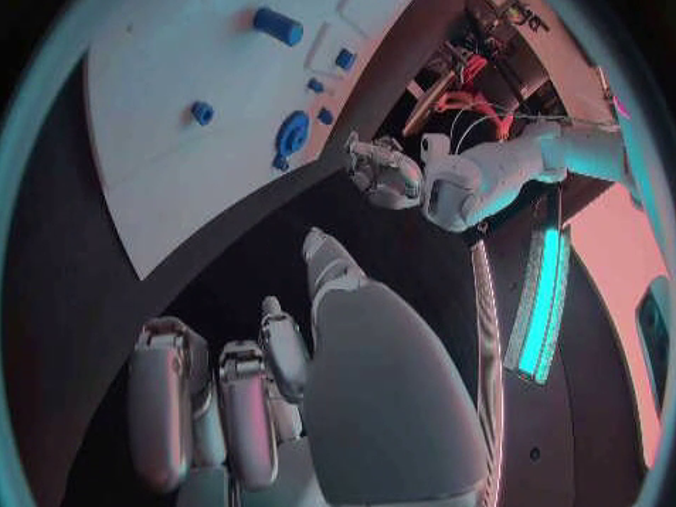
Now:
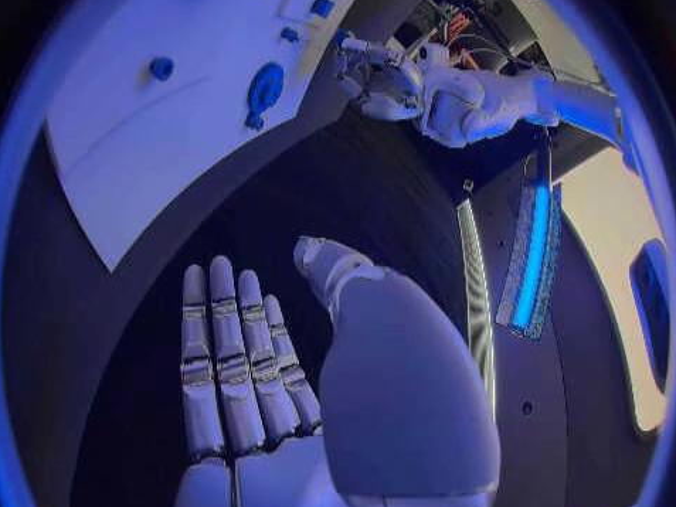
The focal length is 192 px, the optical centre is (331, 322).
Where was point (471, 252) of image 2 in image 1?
[483, 294]
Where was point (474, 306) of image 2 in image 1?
[485, 346]
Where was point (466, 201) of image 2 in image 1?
[480, 242]
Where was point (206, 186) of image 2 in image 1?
[233, 217]
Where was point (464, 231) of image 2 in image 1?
[477, 273]
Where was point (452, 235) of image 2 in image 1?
[465, 277]
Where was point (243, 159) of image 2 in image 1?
[268, 195]
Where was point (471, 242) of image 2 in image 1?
[484, 284]
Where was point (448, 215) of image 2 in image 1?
[461, 257]
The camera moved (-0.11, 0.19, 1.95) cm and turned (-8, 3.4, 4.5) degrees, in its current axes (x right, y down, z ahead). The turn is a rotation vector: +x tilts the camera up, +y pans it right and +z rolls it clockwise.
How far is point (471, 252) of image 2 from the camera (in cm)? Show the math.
Match in image 1: (483, 294)
Lens distortion: too large to triangulate
Depth by eye ~ 174.5 cm
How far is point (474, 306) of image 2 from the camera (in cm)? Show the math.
Match in image 1: (485, 346)
Lens distortion: too large to triangulate
Depth by eye ~ 147.4 cm
